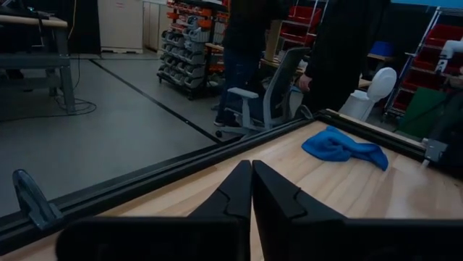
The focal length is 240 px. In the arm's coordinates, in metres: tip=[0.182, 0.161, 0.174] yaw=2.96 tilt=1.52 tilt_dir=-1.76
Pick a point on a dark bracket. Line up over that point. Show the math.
Dark bracket: at (40, 210)
Going straight down, the gripper lands: below the picture
Gap right in the picture: about -0.205 m
Gap up in the picture: about 0.114 m
Picture right, in the arm's axes = (cos(yaw), sin(yaw)) = (cos(2.96), sin(2.96)) = (-0.984, 0.181)
Picture up, in the arm's axes = (-sin(yaw), cos(yaw)) = (-0.181, -0.984)
Move = gap right * picture right + gap up * picture up = -0.205 * (-0.984, 0.181) + 0.114 * (-0.181, -0.984) = (0.181, -0.149) m
New position = tip + move = (0.182, 0.161) + (0.181, -0.149) = (0.363, 0.012) m
Distance to move = sqrt(0.181^2 + (-0.149)^2) = 0.234 m
Lined up before the move (within 0.02 m)? 0.234 >= 0.02, so no
